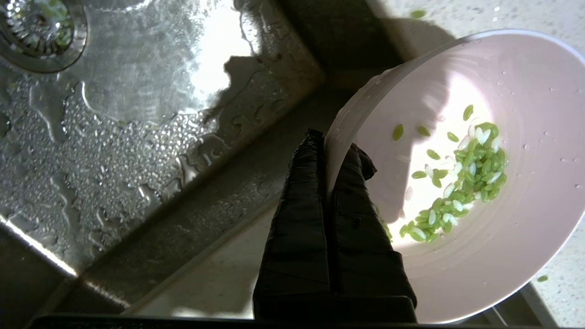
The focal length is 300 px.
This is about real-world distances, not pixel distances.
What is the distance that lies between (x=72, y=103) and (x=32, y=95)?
45 mm

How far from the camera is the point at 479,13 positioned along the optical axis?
0.182m

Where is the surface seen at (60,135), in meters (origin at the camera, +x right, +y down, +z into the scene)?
(-0.304, -0.045, 0.372)

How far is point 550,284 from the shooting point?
0.269 metres

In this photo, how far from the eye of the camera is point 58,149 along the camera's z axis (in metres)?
0.375

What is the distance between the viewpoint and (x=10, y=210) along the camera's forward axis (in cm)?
38.7

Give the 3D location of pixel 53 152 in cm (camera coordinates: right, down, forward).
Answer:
(-31.7, -2.4, 37.6)

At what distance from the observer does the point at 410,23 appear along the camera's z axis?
0.181m

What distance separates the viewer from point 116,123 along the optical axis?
0.376 meters

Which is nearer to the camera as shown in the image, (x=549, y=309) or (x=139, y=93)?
(x=549, y=309)

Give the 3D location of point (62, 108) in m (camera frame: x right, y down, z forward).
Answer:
(-0.293, -0.078, 0.360)

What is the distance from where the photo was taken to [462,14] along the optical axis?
18.0cm

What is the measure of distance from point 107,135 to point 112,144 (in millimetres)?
13

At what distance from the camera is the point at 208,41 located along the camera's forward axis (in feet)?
1.135

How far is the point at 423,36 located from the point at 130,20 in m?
0.324

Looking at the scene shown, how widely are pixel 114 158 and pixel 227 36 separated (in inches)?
8.56

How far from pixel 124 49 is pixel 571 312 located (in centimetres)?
54.6

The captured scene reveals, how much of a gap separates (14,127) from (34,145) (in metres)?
0.029

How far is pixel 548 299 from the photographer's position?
0.902 ft
